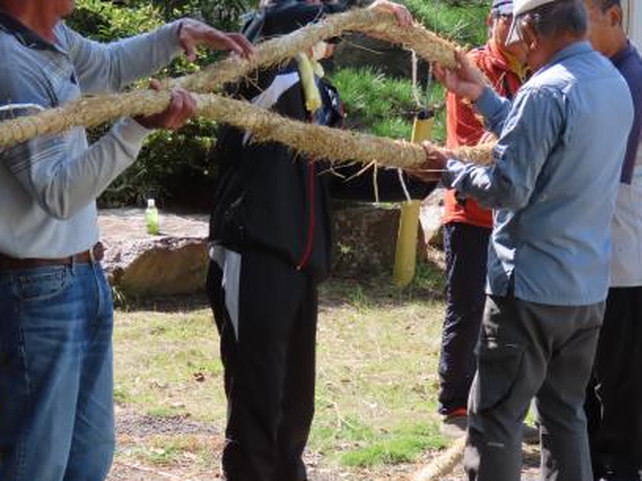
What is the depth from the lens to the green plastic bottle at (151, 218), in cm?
1577.0
